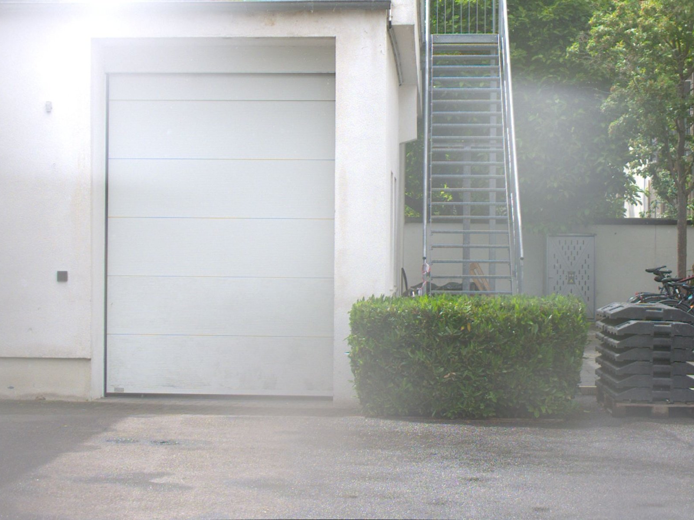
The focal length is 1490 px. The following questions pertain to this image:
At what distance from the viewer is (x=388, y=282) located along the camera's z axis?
14.6 meters

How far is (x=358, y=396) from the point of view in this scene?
578 inches

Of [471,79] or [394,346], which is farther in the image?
[471,79]

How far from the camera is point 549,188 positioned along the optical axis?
82.7 ft

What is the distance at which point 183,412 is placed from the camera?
529 inches

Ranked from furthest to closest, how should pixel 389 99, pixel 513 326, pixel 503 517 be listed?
pixel 389 99 > pixel 513 326 > pixel 503 517

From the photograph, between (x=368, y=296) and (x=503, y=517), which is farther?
(x=368, y=296)

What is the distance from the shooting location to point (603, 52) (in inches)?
1011

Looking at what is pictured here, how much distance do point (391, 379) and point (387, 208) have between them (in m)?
2.46

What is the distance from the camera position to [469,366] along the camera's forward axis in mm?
12638

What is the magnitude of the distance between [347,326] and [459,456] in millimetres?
4043

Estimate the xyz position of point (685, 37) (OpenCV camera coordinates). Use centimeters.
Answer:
(472, -309, 2082)

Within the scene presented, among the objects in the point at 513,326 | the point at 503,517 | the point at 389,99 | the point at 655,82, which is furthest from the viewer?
the point at 655,82

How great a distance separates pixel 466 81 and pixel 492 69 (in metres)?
0.46

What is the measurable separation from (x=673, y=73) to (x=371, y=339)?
10.3 metres

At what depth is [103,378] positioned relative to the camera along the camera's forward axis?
1495 cm

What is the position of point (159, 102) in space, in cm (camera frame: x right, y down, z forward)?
(-196, -164, 1552)

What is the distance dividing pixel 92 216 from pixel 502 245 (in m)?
9.70

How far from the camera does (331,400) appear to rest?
15.4 metres

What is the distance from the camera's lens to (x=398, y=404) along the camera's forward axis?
12701 mm

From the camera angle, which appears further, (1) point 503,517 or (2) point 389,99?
(2) point 389,99

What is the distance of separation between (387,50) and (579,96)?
1143cm

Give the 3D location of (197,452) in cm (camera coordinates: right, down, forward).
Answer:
(-106, 135, 1053)
